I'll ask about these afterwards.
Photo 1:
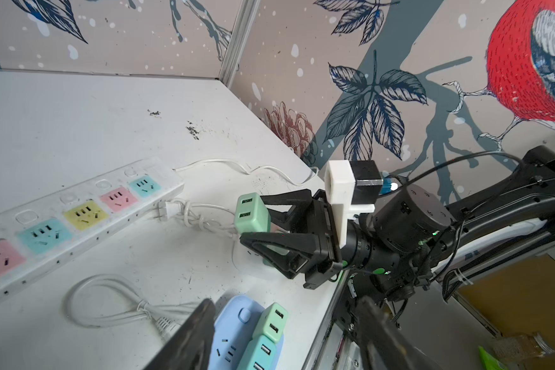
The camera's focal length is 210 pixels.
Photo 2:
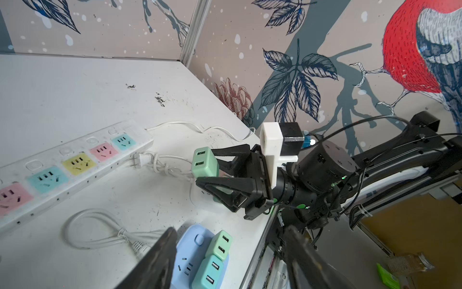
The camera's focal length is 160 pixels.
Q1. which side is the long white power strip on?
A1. Left

